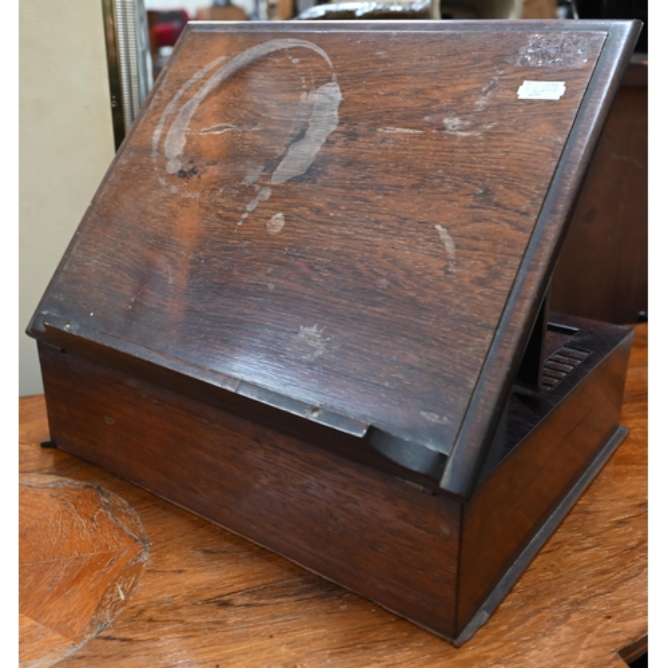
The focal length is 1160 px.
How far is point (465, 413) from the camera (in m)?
0.71
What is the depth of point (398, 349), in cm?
74.1
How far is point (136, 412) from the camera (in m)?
0.88
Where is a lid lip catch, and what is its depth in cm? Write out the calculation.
Pixel: (199, 373)
Opposite edges: (34, 319), (368, 429)
Span in pixels = sqrt((368 - 34)^2 + (429 - 319)^2) = 352 px
Real span ≈ 24.0 cm
Distance = focal length * real span / span in pixels = 1160 * 24.0 / 352 = 79.1 cm
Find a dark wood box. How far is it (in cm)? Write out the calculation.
Pixel: (349, 299)
Opposite edges: (317, 572), (392, 22)
Span in pixels = sqrt((392 - 317)^2 + (572 - 22)^2) = 555 px
Real span ≈ 38.0 cm
Distance = focal length * real span / span in pixels = 1160 * 38.0 / 555 = 79.4 cm
